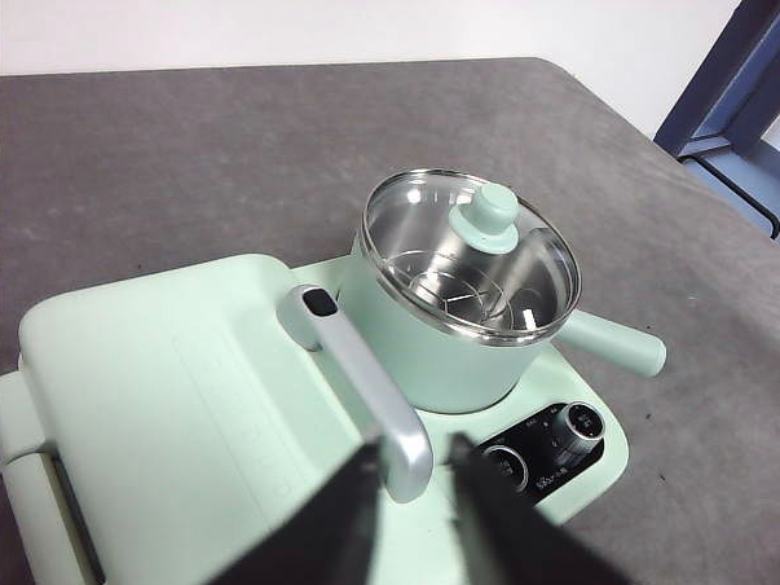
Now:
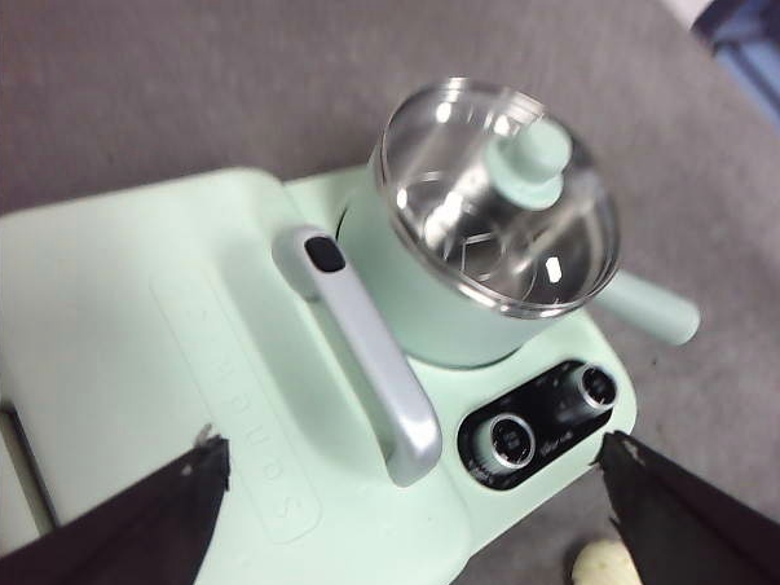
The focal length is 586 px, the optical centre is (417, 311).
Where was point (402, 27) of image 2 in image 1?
[386, 153]
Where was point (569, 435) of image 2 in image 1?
[564, 471]
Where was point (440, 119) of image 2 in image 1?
[412, 201]
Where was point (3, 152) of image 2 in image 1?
[49, 265]
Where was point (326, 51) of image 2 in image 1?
[322, 175]
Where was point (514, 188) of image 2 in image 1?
[478, 239]
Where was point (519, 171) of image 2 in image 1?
[480, 224]
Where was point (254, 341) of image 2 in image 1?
[262, 385]
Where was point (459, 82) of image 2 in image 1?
[425, 171]
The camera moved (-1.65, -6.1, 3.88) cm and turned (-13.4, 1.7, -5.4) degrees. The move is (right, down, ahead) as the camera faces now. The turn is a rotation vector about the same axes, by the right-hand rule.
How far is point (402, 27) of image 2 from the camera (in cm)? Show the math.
Match in image 1: (386, 153)
Lens distortion: small
Corrected for the turn = (386, 153) rotated by (13.4, -1.7, 5.4) degrees = (388, -11)
Disparity in y = -11 - 27 = -38 px
Pixels from centre = -11 - 311 = -322 px
Depth = (focal length · move down - pixels from centre · move ahead) / disparity = (586 · (-6.1) - (-322) · 3.88) / (-38) = (-3574.6 - (-1249.36)) / (-38) = -2325.24 / (-38) = 61.2 cm
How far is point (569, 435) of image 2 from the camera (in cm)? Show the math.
Match in image 1: (564, 471)
Lens distortion: small
Corrected for the turn = (564, 471) rotated by (13.4, -1.7, 5.4) degrees = (532, 341)
Disparity in y = 341 - 435 = -94 px
Pixels from centre = 341 - 311 = 30 px
Depth = (focal length · move down - pixels from centre · move ahead) / disparity = (586 · (-6.1) - 30 · 3.88) / (-94) = (-3574.6 - 116.4) / (-94) = -3691 / (-94) = 39.3 cm
